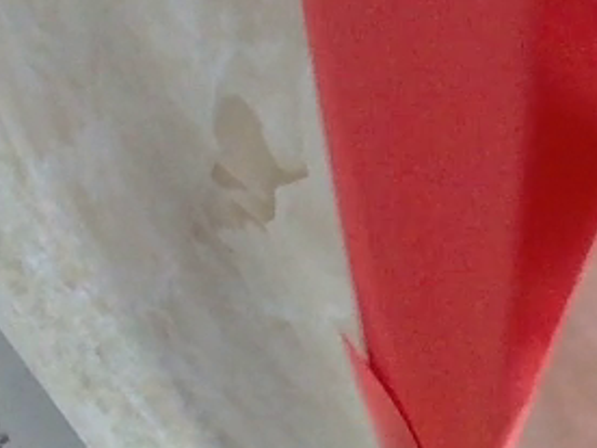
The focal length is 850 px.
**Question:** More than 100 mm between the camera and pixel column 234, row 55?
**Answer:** yes

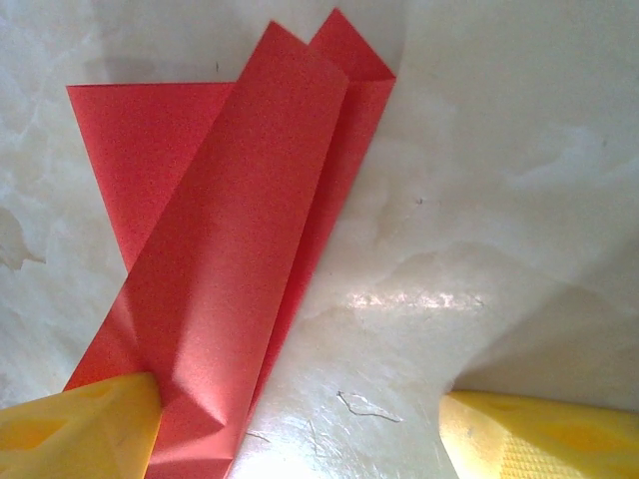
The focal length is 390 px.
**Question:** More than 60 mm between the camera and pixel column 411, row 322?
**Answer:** yes

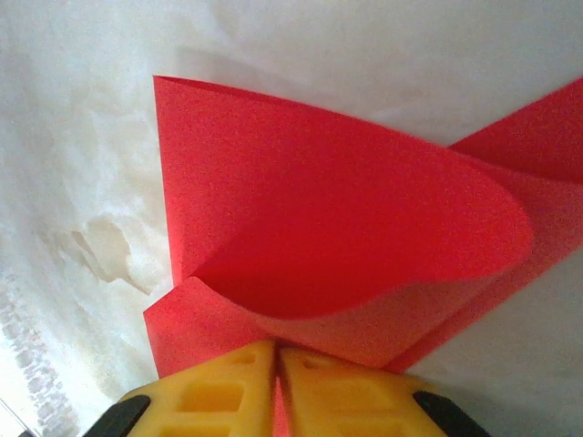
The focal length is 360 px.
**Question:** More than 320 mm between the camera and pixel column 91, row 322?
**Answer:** no

